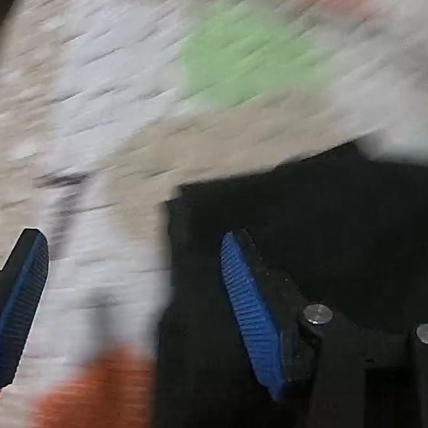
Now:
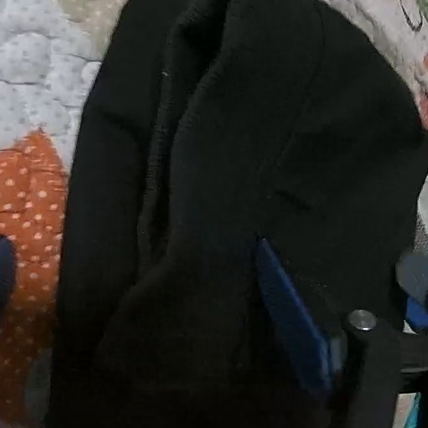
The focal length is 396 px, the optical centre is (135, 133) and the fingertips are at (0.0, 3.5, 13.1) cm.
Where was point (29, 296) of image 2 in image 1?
out of view
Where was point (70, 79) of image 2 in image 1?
[138, 291]
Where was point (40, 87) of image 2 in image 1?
[114, 306]
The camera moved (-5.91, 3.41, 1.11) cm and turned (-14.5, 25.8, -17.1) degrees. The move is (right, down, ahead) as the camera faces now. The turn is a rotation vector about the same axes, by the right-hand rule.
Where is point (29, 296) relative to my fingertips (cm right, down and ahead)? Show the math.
Same point in image 1: out of view, so can't triangulate
Depth ≈ 11.5 cm
Right of the camera ≈ -3.4 cm
Down from the camera ≈ 5.2 cm
From the fingertips = (right, down, depth) - fingertips = (-3.4, 5.2, 11.5) - (0.0, 3.5, 13.1) = (-3.4, 1.7, -1.6) cm
Between the fingers? maybe
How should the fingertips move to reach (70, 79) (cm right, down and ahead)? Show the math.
Same point in image 1: (138, 291)
Lens distortion: significant, but it mostly cancels in the depth
With the camera's turn undone = (138, 291) rotated by (14.5, -25.8, 17.1) degrees = (-81, 161)
Disparity in x = -81 - 70 = -151 px
Pixels from centre = -81 - 135 = -216 px
Depth = (focal length · move right - pixels from centre · move ahead) / disparity = (396 · (-5.91) - (-216) · 1.11) / (-151) = (-2340.36 - (-239.76)) / (-151) = -2100.6 / (-151) = 13.9 cm
Right of the camera = (x - centre x) · depth / focal length = (70 - 135) · 13.9 / 396 = -2.3 cm
Down from the camera = (y - centre y) · depth / focal length = (79 - 133) · 13.9 / 396 = -1.9 cm
From the fingertips = (right, down, depth) - fingertips = (-2.3, -1.9, 13.9) - (0.0, 3.5, 13.1) = (-2.3, -5.4, 0.8) cm
Between the fingers? no
